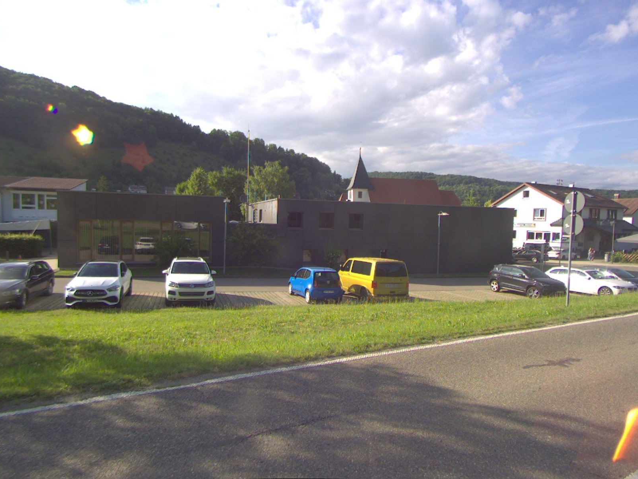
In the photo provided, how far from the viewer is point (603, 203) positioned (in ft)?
197

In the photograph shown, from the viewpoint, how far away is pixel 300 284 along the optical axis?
17.7 meters

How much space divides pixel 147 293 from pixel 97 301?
259cm

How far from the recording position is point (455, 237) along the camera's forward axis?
115 feet

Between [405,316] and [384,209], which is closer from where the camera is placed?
[405,316]

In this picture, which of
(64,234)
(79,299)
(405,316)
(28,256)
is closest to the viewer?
(405,316)

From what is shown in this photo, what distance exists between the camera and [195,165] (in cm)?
5521

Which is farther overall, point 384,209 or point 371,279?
point 384,209

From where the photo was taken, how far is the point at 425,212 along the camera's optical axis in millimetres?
33822

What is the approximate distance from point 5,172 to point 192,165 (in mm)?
22451

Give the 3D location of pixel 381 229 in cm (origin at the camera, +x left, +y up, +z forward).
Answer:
(-509, 76, 3243)

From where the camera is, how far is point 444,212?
3440 cm

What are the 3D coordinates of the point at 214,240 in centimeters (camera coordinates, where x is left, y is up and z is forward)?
(753, -3, 2794)

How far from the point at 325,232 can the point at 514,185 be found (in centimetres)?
4181

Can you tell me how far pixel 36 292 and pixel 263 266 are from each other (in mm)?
14434

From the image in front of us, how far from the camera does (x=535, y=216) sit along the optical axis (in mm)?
57784

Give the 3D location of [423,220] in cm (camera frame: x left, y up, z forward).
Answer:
(-879, 154, 3380)

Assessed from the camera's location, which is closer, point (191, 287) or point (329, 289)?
point (191, 287)

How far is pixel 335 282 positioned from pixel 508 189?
173 ft

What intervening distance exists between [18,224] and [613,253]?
209ft

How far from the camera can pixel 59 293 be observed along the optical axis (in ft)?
52.0

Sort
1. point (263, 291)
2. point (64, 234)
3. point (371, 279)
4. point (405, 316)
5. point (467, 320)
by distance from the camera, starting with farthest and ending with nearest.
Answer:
point (64, 234), point (263, 291), point (371, 279), point (405, 316), point (467, 320)

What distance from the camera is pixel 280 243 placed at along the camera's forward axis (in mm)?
27330
